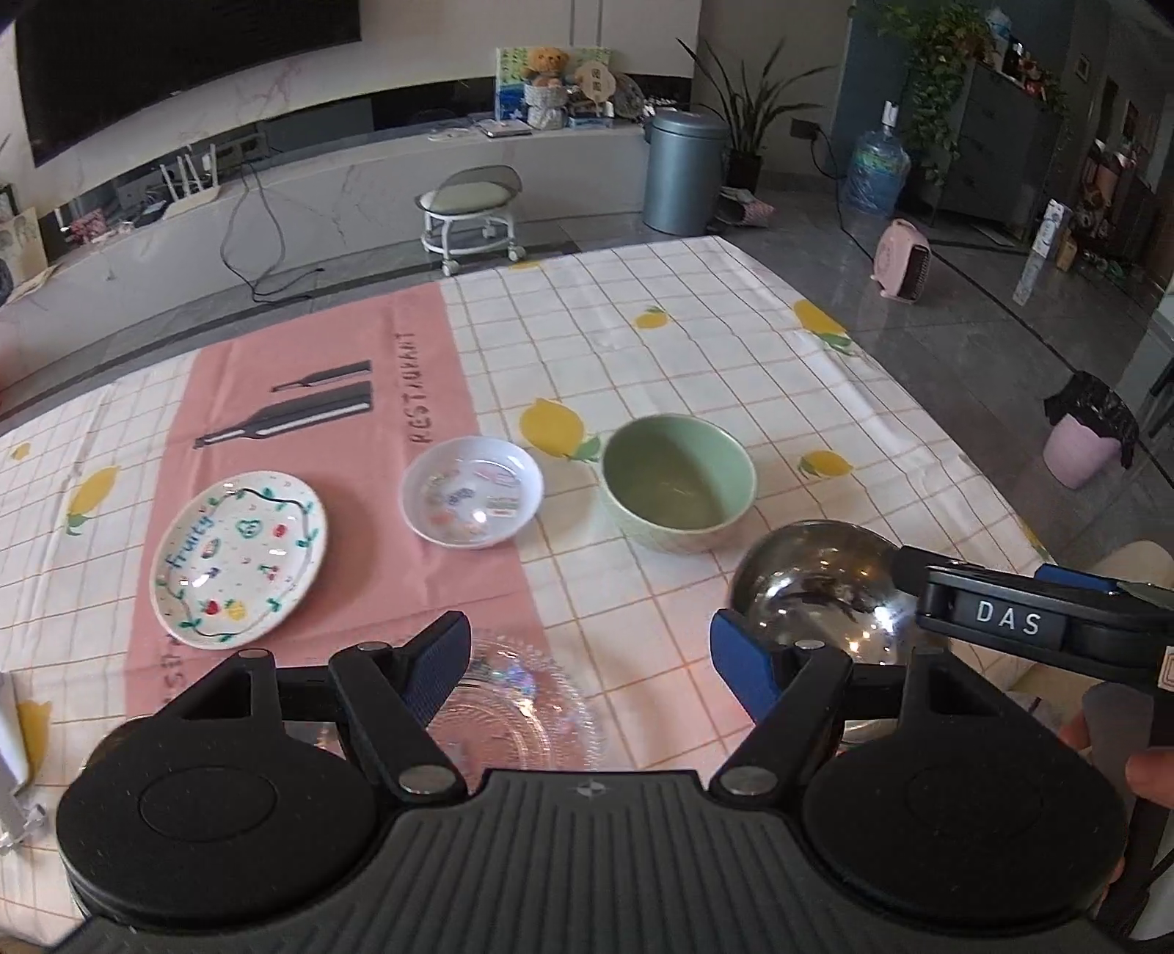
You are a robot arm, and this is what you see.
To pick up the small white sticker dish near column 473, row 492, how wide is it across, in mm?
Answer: I'd say 100 mm.
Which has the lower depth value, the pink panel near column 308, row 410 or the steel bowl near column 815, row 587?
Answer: the steel bowl
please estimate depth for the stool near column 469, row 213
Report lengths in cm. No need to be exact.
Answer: 135 cm.
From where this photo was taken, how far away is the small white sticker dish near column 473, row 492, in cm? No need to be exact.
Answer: Roughly 38 cm from the viewpoint.
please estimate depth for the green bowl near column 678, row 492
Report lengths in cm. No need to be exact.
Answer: It's 38 cm away.
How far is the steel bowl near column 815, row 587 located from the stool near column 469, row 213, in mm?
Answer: Roughly 1416 mm in a straight line.
